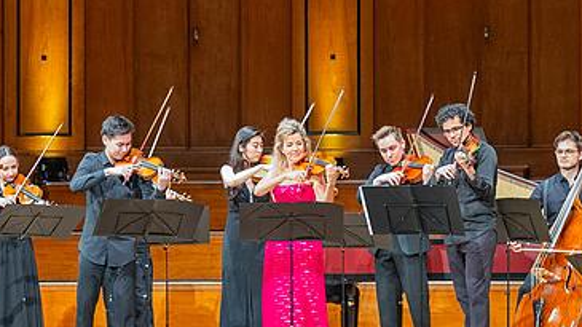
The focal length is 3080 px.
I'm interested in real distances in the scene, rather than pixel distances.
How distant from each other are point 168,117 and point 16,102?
1283 mm

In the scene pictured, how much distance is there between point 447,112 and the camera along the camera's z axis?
16.5 m

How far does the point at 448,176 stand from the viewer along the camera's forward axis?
16.5 meters

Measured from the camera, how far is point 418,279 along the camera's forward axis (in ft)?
54.7

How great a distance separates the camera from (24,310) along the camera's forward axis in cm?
1699

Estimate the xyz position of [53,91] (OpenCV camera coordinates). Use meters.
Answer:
(-1.91, -0.58, 24.84)

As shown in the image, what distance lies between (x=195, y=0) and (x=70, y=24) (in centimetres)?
113

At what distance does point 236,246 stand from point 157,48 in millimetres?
9468

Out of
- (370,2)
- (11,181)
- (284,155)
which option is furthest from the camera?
(370,2)

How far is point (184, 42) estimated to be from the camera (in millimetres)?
25399

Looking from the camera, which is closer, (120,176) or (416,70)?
(120,176)

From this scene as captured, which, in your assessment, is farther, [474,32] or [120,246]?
[474,32]

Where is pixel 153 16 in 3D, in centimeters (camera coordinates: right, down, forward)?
(-113, -120, 2534)

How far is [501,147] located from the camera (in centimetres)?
2520

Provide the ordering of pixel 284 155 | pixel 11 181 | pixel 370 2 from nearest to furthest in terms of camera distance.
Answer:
pixel 284 155
pixel 11 181
pixel 370 2

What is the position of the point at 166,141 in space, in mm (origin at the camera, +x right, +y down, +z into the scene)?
(-1021, -183, 25340)

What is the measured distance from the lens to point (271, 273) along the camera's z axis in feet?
52.4

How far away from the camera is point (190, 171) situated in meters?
24.6

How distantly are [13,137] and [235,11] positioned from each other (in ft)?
7.10

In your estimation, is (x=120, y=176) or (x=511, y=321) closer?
(x=120, y=176)

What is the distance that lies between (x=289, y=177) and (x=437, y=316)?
171 inches

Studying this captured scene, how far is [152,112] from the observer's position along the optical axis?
25421 mm

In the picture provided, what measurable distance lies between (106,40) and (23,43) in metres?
0.70
